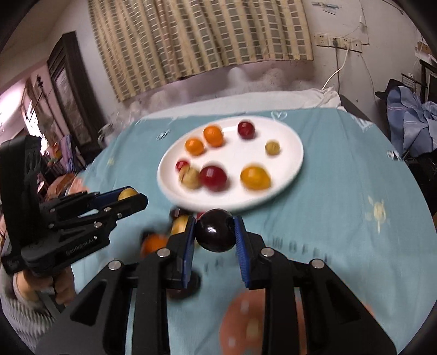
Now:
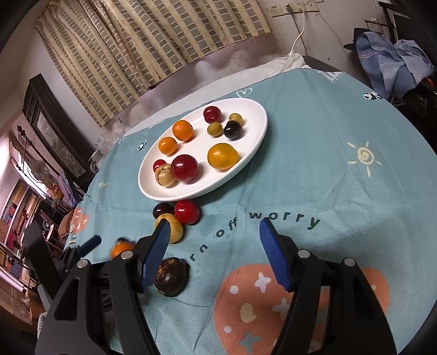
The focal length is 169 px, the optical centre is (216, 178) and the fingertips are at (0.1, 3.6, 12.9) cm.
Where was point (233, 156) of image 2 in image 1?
[266, 181]
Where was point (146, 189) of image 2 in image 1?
[166, 184]
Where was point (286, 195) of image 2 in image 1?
[307, 229]
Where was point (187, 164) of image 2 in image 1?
[217, 174]
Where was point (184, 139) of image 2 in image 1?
[213, 145]
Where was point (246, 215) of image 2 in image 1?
[269, 239]
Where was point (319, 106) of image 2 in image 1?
[350, 153]
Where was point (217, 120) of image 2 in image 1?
[249, 136]
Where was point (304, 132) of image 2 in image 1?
[332, 175]
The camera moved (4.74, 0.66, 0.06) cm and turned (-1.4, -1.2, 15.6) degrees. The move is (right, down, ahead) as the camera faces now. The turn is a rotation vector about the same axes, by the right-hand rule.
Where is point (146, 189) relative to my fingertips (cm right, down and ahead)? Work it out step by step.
Same point in image 1: (166, 184)
Lens distortion: too large to triangulate
Depth by eye ≈ 25.9 cm
Right of the camera ≈ -11.4 cm
Down from the camera ≈ 1.9 cm
From the fingertips = (right, down, depth) - fingertips = (-11.4, 1.9, 25.9) - (0.1, 3.6, 12.9) = (-11.5, -1.7, 13.0) cm
Between the fingers? no
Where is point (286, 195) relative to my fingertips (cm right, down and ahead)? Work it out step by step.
Same point in image 1: (307, 229)
Lens distortion: too large to triangulate
Depth by eye ≈ 16.9 cm
Right of the camera ≈ 7.5 cm
Down from the camera ≈ 1.9 cm
From the fingertips = (right, down, depth) - fingertips = (7.5, 1.9, 16.9) - (0.1, 3.6, 12.9) = (7.4, -1.7, 4.0) cm
Between the fingers? no
